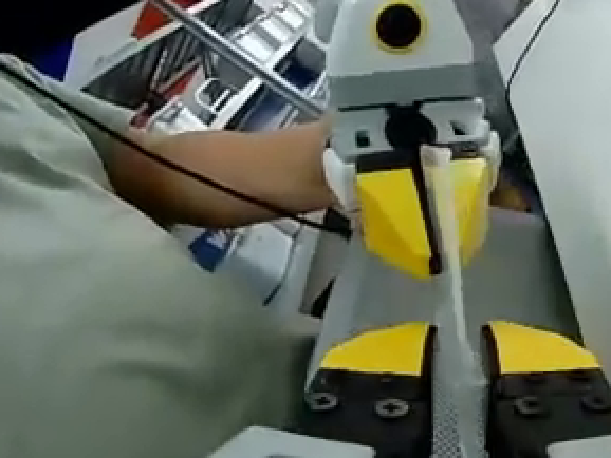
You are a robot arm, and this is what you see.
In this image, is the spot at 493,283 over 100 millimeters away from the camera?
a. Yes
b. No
a. Yes

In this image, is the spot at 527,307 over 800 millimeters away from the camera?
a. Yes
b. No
b. No

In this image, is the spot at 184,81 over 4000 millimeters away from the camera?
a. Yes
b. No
b. No

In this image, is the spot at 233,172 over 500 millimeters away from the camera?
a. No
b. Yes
a. No

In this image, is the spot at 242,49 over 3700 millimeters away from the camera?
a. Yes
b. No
b. No

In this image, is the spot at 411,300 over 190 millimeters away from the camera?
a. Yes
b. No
a. Yes

